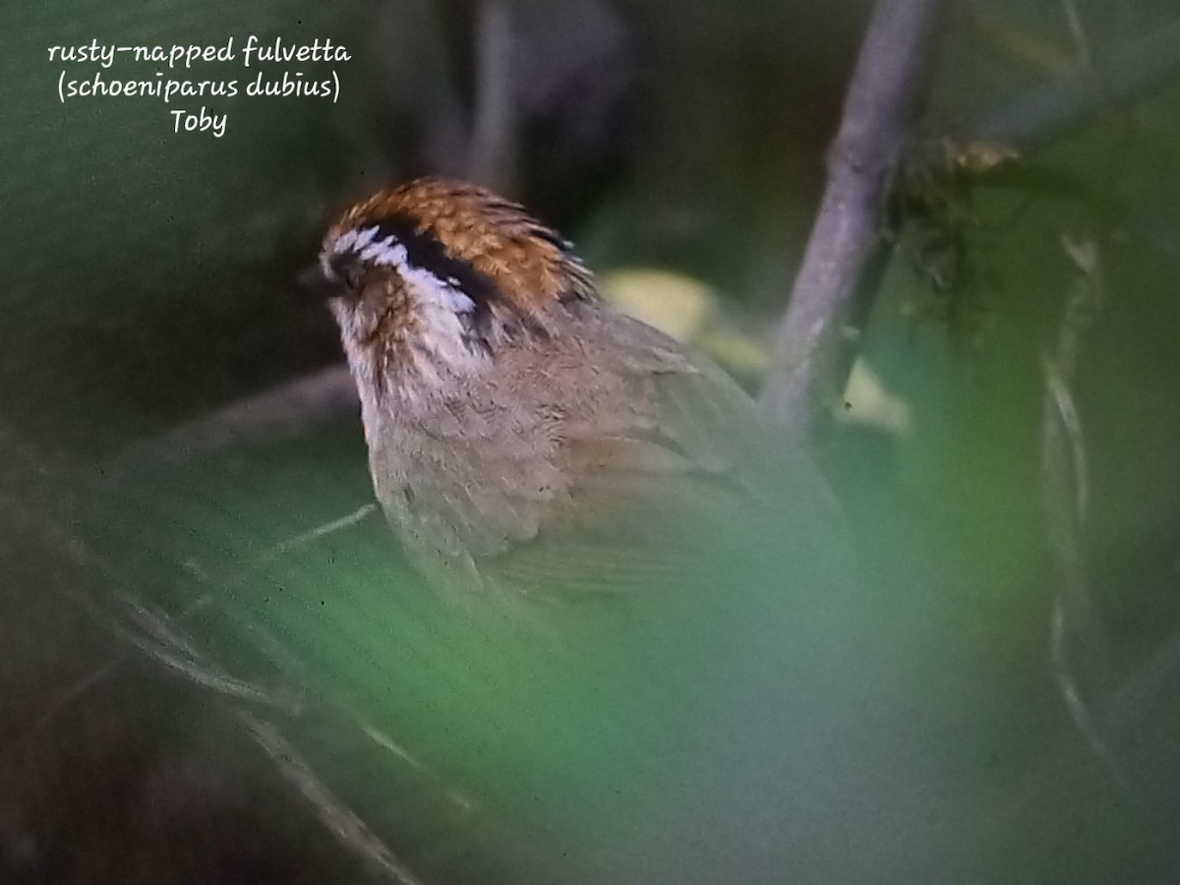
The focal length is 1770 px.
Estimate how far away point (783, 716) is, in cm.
20.6
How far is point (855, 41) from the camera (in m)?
0.204
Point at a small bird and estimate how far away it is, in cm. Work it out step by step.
Pixel: (538, 408)
Edge pixels: (325, 242), (810, 547)
Apparent size = √((810 - 325)² + (547 - 242)²) = 573 px
Physical size ≈ 7.0 cm
Distance from the camera = focal length × physical size / apparent size = 1770 × 7.0 / 573 = 21.6 cm
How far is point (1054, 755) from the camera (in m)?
0.205
